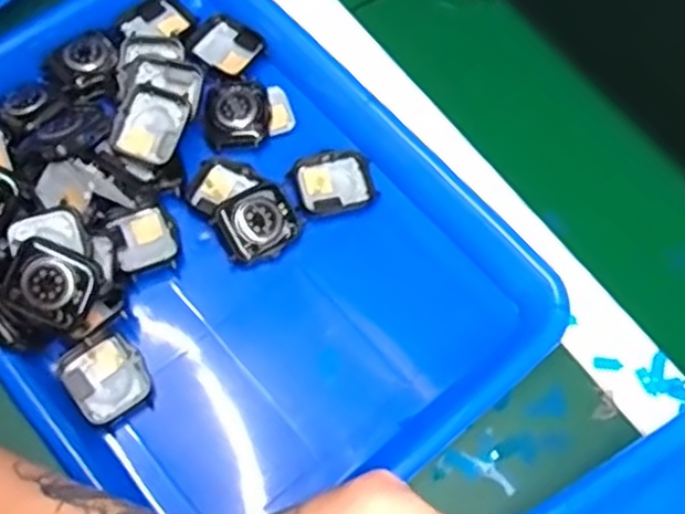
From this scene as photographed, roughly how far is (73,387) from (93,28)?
0.219m

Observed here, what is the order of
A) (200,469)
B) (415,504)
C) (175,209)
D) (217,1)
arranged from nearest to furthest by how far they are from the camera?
(415,504) → (200,469) → (175,209) → (217,1)

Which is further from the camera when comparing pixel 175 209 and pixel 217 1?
pixel 217 1

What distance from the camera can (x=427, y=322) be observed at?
0.428 metres

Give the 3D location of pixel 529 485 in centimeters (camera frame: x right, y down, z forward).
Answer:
(9.3, 11.4, 40.0)

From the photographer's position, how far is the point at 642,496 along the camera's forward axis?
0.395 metres

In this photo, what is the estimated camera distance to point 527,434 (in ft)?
1.350

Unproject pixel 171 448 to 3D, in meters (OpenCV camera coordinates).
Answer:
(-0.086, 0.096, 0.393)

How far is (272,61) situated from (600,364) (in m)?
0.257

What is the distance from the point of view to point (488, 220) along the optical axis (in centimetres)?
43.3

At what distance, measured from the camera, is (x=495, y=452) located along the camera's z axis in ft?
1.335

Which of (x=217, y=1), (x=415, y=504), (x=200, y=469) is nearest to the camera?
(x=415, y=504)

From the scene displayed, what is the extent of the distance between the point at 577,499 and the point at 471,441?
0.059m

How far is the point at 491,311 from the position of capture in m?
0.424

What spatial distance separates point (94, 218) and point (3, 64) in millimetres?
122

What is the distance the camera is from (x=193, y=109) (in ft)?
1.448

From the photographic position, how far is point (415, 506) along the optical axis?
0.889 feet

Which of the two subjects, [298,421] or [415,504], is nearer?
[415,504]

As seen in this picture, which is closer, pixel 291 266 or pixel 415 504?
pixel 415 504

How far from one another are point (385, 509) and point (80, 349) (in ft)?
0.643

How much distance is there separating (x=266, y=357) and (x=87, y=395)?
93mm

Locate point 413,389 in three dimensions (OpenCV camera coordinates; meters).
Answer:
(0.037, 0.069, 0.413)

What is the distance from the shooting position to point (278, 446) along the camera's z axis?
15.53 inches
